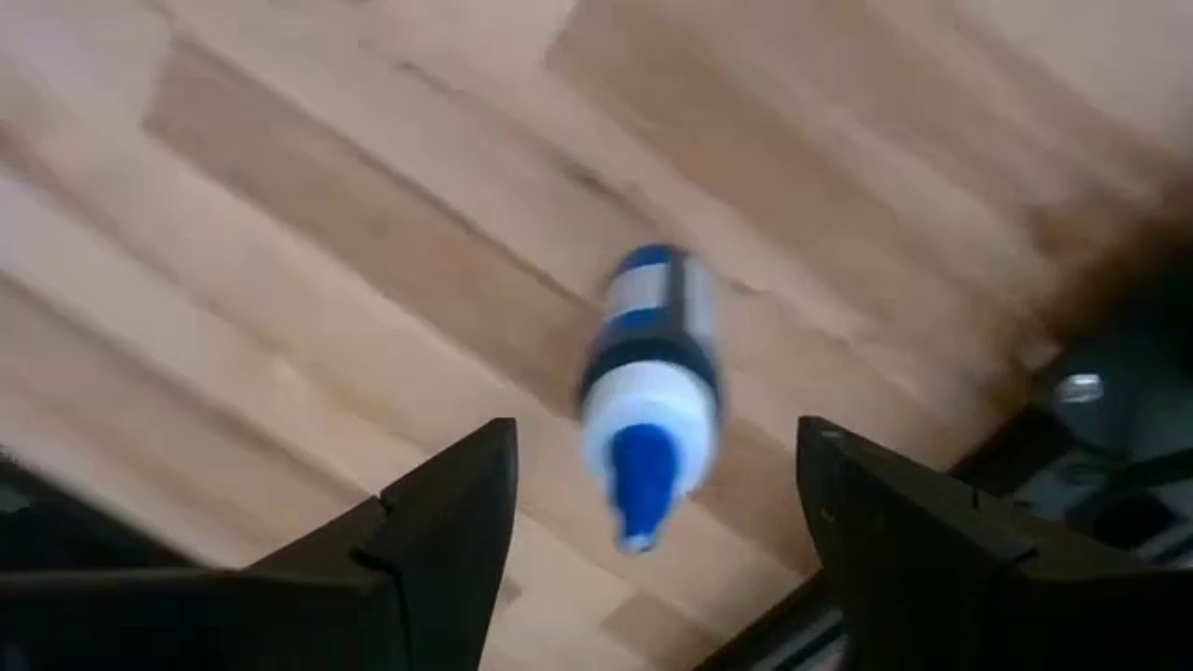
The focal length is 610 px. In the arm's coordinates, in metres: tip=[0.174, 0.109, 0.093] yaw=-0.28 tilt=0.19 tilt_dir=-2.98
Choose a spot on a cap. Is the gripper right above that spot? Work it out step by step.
Cap: at (644, 457)
Spot straight below the gripper: (664, 407)
Offset right in the image ≈ -0.003 m
Offset up in the image ≈ -0.007 m
Image right, in the arm's axes = (cos(yaw), sin(yaw)) = (cos(-0.28), sin(-0.28)) = (0.961, -0.276)
Image up, in the arm's axes = (-sin(yaw), cos(yaw)) = (0.276, 0.961)
Move = offset right × image right + offset up × image up = -0.003 × (0.961, -0.276) + (-0.007) × (0.276, 0.961) = (-0.005, -0.006) m
Goal = tip + move = (0.174, 0.109) + (-0.005, -0.006) = (0.169, 0.103) m
Distance to move = √((-0.005)² + (-0.006)²) = 0.008 m
Lined up (within 0.02 m)? 0.008 < 0.02, so yes
